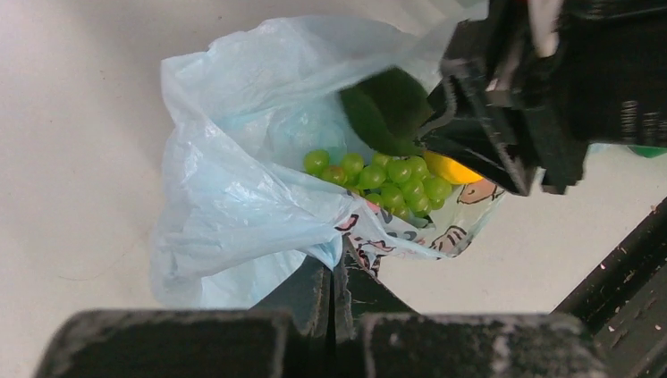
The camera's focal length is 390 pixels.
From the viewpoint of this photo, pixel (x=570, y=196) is 36.2 cm away.
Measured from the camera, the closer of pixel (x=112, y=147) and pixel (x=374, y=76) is pixel (x=374, y=76).
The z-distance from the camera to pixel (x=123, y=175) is 40.1 cm.
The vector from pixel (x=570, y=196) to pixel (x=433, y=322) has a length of 39.4 cm.
